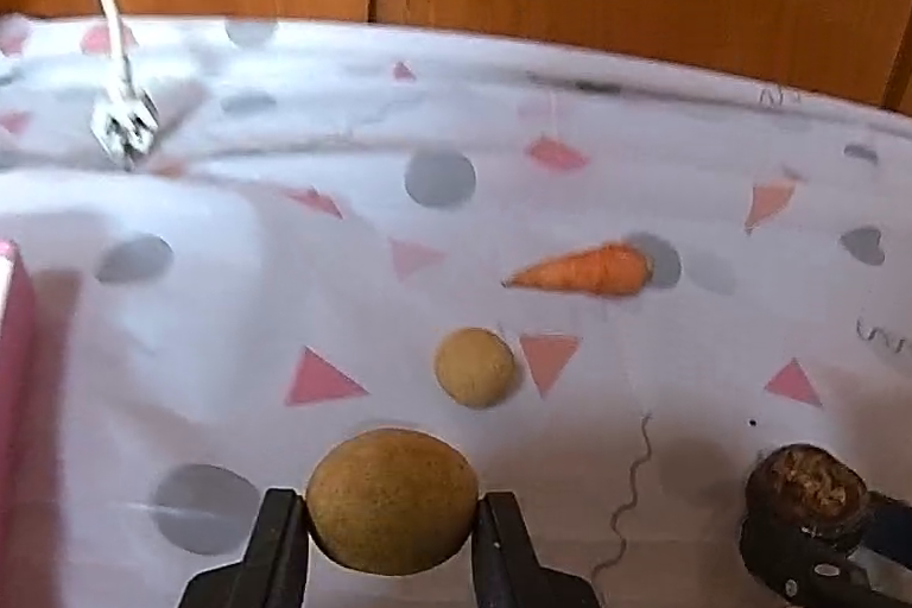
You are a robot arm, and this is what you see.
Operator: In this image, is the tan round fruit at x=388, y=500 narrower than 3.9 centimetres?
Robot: yes
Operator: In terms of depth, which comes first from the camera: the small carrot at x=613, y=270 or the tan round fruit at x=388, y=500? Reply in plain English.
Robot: The tan round fruit is in front.
